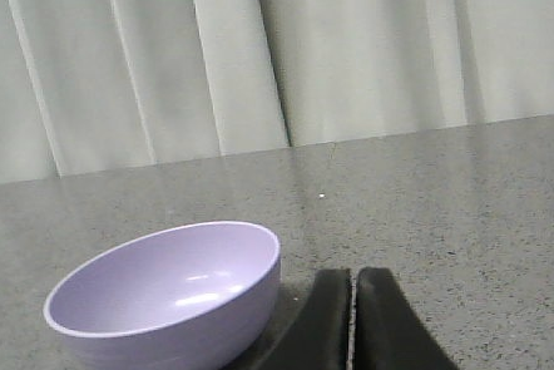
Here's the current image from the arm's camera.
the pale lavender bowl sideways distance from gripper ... 117 millimeters left
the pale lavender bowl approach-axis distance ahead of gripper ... 246 millimeters
